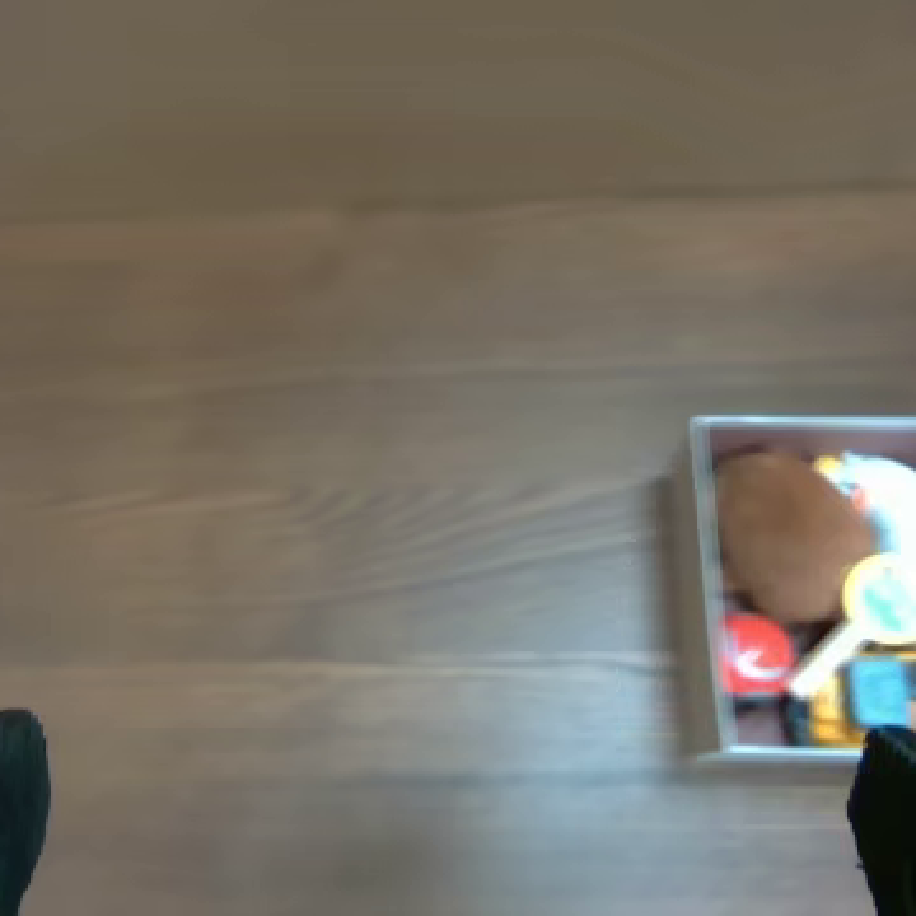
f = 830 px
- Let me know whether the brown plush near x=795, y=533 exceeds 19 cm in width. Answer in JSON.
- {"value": false}
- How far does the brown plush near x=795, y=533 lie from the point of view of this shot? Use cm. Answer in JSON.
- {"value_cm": 47.7}
